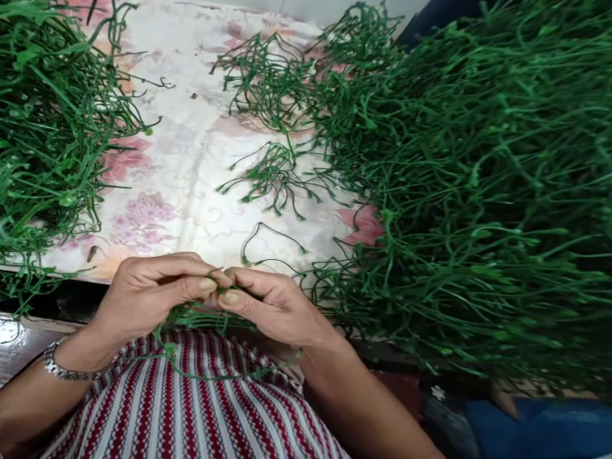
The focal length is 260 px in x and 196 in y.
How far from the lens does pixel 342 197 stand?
37.9cm

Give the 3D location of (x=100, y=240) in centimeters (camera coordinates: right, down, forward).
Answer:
(-20.8, 1.2, 22.0)

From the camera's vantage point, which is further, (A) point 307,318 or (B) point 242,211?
(B) point 242,211

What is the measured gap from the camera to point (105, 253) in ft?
0.71

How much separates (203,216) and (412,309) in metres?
0.22

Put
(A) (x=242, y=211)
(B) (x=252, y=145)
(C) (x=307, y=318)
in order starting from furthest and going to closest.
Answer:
(B) (x=252, y=145) > (A) (x=242, y=211) > (C) (x=307, y=318)

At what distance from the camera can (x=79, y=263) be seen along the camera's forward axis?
199 millimetres

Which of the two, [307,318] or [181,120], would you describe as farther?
[181,120]

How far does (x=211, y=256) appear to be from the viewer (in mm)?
272

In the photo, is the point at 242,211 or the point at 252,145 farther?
the point at 252,145

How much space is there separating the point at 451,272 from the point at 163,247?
237 mm

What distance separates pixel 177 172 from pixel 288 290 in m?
0.23

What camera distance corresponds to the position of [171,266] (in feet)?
0.52

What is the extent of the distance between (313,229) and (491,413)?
81.9 centimetres

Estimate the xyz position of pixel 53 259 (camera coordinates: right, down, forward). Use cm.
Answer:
(-24.7, 3.8, 18.8)

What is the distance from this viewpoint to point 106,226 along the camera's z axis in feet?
0.75

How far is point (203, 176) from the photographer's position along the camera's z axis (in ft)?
1.00

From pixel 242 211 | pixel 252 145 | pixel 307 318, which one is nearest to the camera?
pixel 307 318

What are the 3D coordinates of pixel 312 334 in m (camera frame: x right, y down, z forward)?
(0.005, 0.105, 0.213)

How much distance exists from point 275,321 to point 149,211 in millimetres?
202

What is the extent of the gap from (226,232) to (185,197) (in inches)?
2.95

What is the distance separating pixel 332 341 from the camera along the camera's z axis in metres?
0.23

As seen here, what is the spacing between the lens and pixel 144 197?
26.4 centimetres
